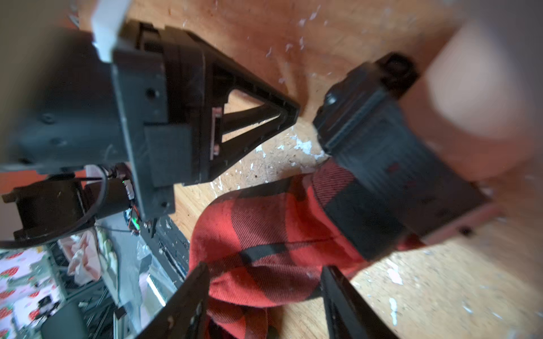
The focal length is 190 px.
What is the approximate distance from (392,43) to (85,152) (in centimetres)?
16.4

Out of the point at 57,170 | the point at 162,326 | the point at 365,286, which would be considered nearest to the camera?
the point at 162,326

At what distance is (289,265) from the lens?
0.361ft

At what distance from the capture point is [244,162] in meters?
0.193

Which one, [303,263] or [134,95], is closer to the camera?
[134,95]

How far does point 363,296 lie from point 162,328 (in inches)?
5.66

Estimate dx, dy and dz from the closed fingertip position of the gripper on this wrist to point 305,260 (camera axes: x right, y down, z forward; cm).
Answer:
(2.1, -0.2, 0.9)

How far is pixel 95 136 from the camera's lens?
0.078 metres

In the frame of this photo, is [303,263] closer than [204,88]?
No

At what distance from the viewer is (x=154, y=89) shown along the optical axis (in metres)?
0.063

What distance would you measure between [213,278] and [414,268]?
130 millimetres

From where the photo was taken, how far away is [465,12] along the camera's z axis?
0.092 meters

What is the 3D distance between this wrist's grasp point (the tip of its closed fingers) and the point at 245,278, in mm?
32

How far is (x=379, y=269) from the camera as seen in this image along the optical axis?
0.443 ft

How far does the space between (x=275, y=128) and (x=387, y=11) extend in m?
0.090

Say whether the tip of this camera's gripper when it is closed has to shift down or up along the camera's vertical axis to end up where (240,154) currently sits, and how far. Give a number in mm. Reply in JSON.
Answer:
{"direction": "up", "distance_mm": 57}

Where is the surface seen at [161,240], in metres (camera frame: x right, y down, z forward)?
(-0.187, 0.126, 0.341)

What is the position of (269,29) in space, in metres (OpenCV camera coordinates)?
(0.003, -0.102, 0.153)

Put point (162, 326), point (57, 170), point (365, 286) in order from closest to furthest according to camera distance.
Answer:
point (162, 326) → point (57, 170) → point (365, 286)

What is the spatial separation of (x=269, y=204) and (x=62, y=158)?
99 mm

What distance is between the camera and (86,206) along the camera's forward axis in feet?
1.008

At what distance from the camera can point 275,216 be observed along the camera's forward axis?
4.45 inches

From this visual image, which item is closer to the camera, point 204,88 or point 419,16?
point 204,88

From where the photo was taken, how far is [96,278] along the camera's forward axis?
0.640 meters

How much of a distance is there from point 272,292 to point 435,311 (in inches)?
4.09

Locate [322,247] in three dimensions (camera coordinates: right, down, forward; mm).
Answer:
(30, 40, 99)

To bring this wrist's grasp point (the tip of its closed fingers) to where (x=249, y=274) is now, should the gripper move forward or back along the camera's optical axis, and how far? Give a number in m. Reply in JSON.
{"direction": "forward", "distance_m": 0.025}
